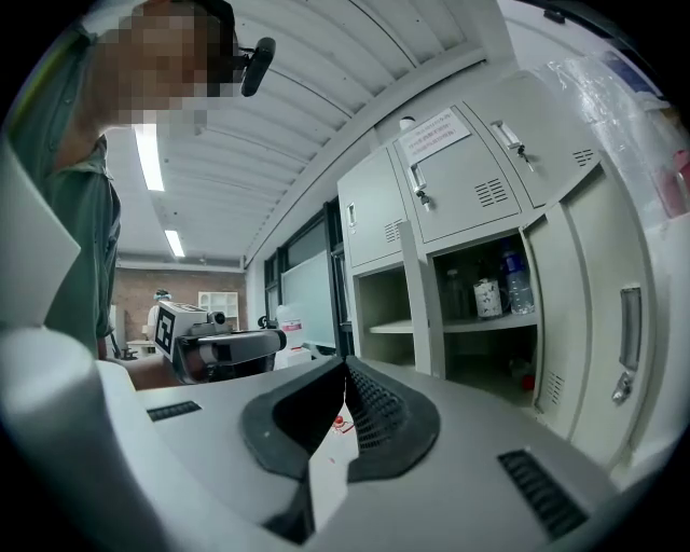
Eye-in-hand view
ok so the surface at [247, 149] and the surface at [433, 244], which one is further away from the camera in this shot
the surface at [247, 149]
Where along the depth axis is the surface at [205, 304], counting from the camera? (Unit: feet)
10.6 feet
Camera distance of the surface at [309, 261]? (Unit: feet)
7.5 feet
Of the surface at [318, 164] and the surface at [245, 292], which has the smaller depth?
the surface at [318, 164]
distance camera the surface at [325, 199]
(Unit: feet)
6.3 feet
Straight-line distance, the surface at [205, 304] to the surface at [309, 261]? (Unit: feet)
10.6 feet
